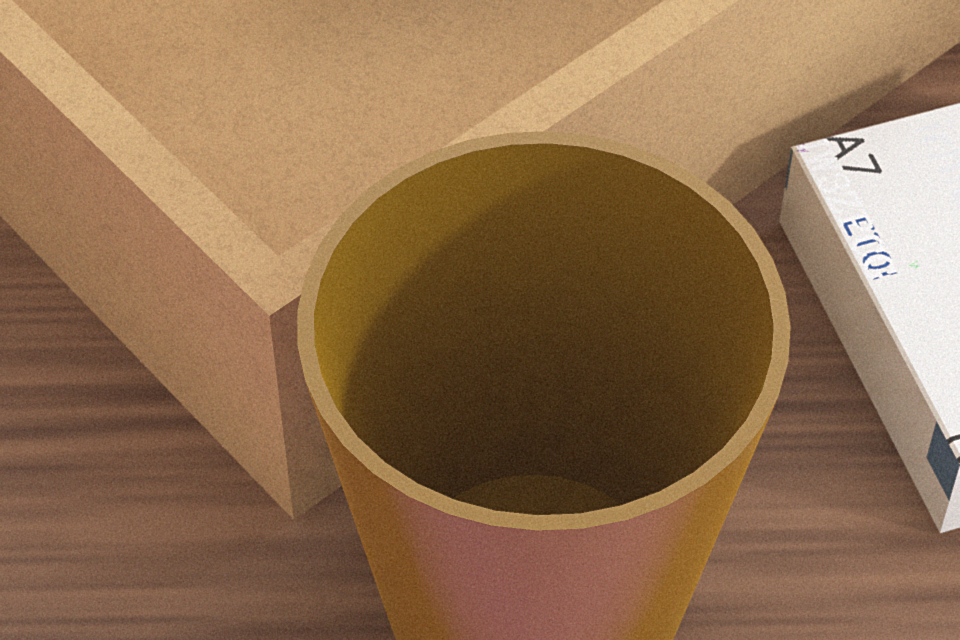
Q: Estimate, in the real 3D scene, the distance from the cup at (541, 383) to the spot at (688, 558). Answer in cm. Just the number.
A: 7.3
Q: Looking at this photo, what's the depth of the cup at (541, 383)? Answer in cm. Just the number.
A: 50.7
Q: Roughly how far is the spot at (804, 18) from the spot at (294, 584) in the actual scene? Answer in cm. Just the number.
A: 16.9
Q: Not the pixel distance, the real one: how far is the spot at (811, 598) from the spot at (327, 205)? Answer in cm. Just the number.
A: 15.0
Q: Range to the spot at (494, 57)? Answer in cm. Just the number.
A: 60.2
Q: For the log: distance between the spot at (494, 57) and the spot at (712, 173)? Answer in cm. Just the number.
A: 7.3
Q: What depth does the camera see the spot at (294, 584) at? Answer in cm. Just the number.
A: 51.6
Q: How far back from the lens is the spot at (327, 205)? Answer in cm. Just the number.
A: 57.4
